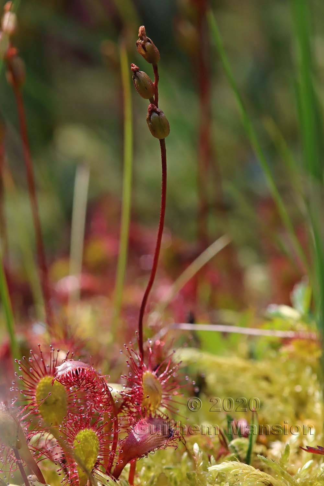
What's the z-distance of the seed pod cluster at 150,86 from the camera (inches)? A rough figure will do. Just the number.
4
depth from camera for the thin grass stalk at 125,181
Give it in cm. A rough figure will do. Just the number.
17
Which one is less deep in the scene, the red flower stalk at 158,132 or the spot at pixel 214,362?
red flower stalk at 158,132
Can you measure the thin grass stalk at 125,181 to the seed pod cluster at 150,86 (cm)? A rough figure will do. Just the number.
6
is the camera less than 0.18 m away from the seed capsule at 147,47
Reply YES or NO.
YES
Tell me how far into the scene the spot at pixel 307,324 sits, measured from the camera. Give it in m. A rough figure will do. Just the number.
0.16
